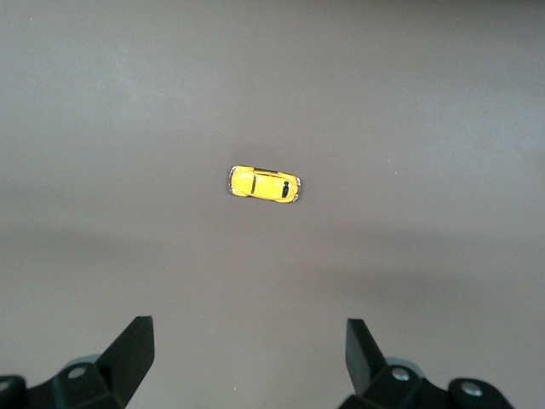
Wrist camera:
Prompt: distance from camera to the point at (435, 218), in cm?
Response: 53.8 centimetres

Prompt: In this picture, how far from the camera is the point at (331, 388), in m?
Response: 0.592 metres

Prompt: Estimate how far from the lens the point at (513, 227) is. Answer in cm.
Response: 53.7 centimetres

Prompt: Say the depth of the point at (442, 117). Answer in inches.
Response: 20.2 inches

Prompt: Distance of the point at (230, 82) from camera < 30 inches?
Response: yes

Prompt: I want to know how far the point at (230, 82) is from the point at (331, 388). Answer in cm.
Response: 55.5 centimetres

